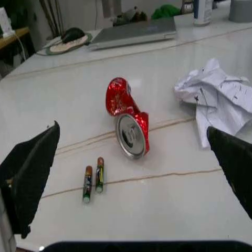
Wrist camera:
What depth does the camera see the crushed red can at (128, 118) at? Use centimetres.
23.4 cm
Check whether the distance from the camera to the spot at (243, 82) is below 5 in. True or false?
false
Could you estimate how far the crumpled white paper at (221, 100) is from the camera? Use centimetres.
25.9 cm
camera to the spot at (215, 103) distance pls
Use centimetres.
26.4 cm
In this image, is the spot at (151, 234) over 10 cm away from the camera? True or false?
true
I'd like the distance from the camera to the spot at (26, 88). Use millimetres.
493 mm
